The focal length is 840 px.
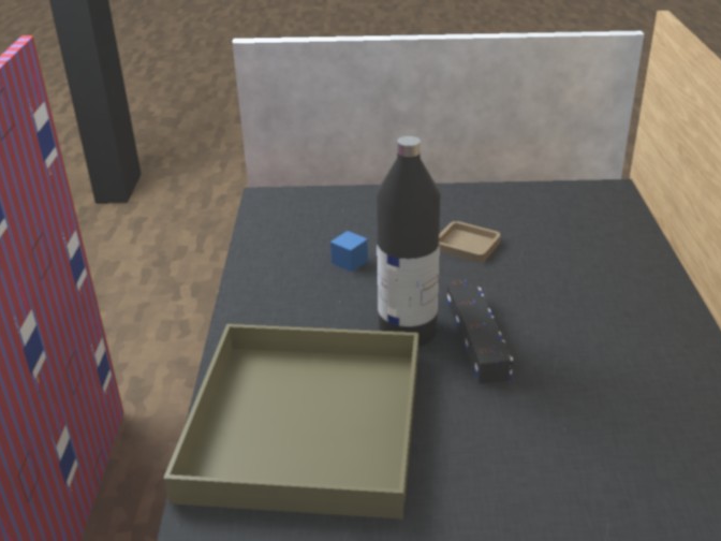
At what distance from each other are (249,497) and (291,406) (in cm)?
17.7

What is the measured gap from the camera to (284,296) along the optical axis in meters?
1.36

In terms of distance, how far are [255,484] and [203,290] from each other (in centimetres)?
153.0

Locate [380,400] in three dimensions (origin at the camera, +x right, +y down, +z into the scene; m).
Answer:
(0.027, 0.177, 1.138)

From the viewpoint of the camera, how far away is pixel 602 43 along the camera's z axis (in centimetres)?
164.4

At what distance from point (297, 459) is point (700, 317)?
0.66 meters

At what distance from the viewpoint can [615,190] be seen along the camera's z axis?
1.63m

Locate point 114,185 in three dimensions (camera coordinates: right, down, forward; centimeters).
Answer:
(-83.2, -28.8, 286.4)

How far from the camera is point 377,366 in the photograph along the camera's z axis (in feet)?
3.93

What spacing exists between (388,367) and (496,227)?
0.44 metres

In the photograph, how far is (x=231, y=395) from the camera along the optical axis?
115.6 centimetres

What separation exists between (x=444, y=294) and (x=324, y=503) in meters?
0.47

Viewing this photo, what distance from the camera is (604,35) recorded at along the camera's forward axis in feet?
5.37

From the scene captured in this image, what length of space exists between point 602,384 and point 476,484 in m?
0.26

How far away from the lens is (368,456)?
1.05 m

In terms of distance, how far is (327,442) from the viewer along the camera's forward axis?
3.526 feet

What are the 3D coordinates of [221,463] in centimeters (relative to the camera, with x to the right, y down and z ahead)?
(-17.3, 24.0, 105.1)

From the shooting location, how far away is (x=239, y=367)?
120.5 cm
